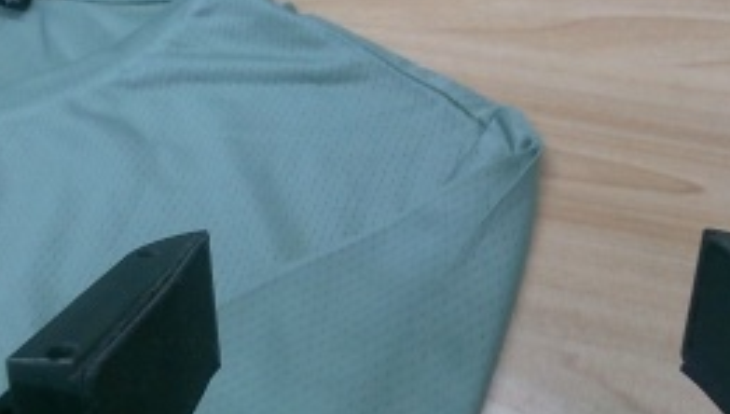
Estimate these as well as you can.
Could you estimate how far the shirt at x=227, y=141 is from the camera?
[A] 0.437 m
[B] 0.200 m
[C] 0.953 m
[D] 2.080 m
B
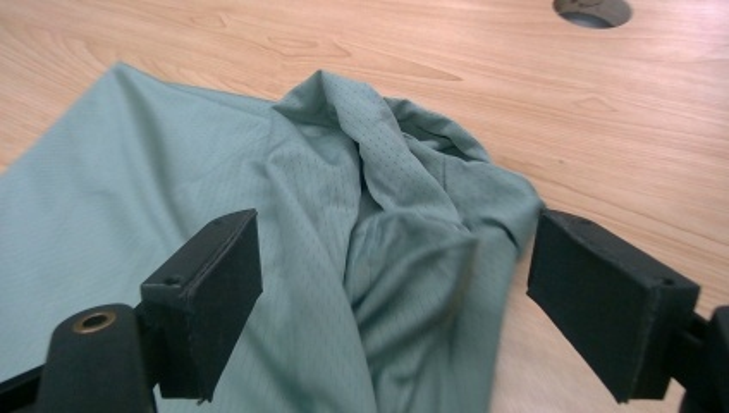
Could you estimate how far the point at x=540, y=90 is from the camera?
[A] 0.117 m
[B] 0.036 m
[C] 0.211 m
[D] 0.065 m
C
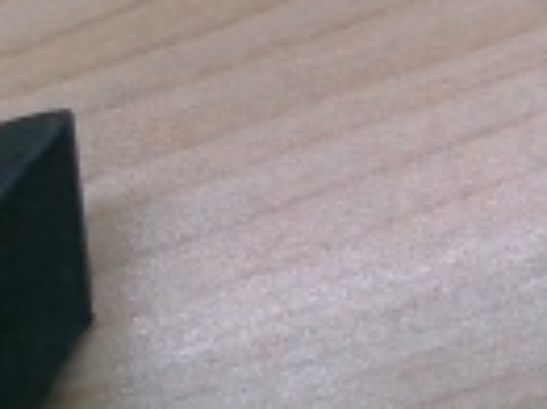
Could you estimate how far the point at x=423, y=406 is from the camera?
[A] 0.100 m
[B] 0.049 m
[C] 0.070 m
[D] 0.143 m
A
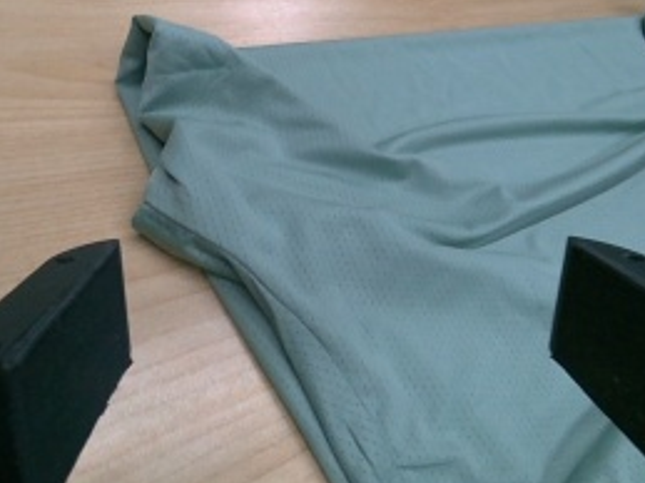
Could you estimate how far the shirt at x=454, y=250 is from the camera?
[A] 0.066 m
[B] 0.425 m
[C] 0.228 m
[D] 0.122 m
C
